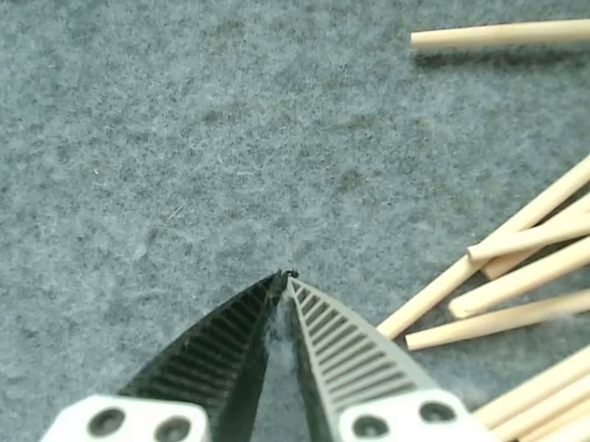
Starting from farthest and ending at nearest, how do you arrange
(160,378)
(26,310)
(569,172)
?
(26,310) → (569,172) → (160,378)

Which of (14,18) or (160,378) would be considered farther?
(14,18)

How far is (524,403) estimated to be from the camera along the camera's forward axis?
4.53 inches

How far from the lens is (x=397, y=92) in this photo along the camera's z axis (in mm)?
132

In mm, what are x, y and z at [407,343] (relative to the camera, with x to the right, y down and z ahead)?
(33, 36, 122)

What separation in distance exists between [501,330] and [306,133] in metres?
0.08

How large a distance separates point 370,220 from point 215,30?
0.08 metres

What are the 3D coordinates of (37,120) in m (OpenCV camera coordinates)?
(-0.091, -0.035, 0.147)

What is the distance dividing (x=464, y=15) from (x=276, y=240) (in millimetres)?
92

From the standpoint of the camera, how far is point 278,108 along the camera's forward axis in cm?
13.6

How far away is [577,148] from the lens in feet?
0.41

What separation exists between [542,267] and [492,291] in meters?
0.01

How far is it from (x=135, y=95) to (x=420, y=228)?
0.345 ft

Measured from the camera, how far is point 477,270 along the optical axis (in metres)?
0.12

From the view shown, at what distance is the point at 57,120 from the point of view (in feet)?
0.48

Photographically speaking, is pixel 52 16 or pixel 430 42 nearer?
pixel 430 42

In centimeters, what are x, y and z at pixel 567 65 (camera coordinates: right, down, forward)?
(8.2, -4.6, 12.5)

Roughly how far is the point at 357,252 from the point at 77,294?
93 mm

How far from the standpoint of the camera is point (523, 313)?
0.12m

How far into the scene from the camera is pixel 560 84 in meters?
0.12

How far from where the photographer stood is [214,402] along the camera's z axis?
0.261 feet

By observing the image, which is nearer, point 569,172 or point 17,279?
point 569,172

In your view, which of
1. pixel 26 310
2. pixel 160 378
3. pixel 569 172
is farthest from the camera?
pixel 26 310
